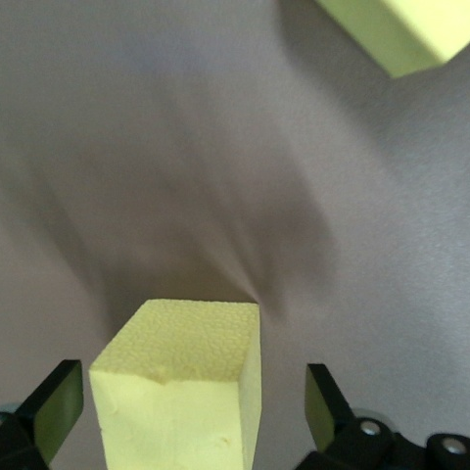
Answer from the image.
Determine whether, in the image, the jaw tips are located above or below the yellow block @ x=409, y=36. Below
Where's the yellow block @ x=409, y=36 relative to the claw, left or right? Right
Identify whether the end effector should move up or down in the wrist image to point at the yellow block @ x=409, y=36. Up
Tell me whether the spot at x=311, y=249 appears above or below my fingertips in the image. Above
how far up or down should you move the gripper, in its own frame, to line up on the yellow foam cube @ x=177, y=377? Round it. Up by 0.02 m
